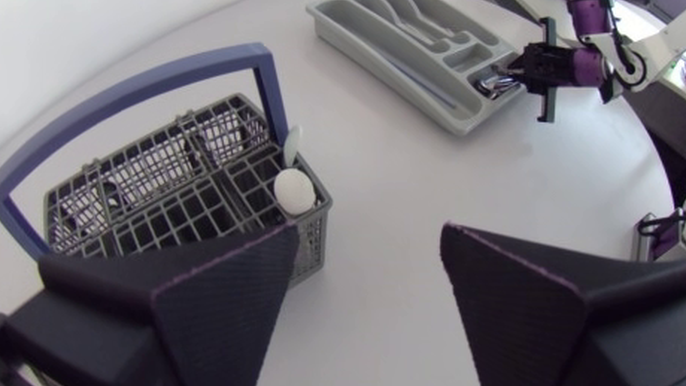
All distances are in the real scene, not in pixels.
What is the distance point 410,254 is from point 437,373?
0.128m

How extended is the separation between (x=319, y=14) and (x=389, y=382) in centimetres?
53.3

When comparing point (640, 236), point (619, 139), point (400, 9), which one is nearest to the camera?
point (640, 236)

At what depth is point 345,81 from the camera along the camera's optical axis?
1.628 feet

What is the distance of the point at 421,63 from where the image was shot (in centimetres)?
49.7

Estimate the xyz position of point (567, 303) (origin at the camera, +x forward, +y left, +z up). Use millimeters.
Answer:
(44, -36, -19)

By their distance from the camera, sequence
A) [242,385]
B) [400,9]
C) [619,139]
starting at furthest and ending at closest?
[400,9]
[619,139]
[242,385]

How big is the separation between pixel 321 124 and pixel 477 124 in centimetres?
23.0

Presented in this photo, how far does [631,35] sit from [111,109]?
151.3cm

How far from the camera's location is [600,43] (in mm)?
307

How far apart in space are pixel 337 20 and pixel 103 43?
1.502 ft

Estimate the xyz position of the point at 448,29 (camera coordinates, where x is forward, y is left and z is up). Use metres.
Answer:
(0.617, -0.217, 0.337)

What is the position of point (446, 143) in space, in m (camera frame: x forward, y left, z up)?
(0.437, -0.140, 0.065)

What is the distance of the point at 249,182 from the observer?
0.249 metres

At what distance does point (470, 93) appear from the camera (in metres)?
0.454

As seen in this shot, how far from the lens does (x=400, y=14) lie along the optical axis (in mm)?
618

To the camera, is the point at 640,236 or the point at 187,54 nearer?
the point at 640,236

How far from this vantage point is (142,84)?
15.0 centimetres

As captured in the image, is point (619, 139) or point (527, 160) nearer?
point (527, 160)

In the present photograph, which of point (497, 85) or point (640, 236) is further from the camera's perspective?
point (497, 85)

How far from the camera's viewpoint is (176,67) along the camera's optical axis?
6.33 inches

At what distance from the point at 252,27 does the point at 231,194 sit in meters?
0.469

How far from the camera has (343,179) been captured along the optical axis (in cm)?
39.4
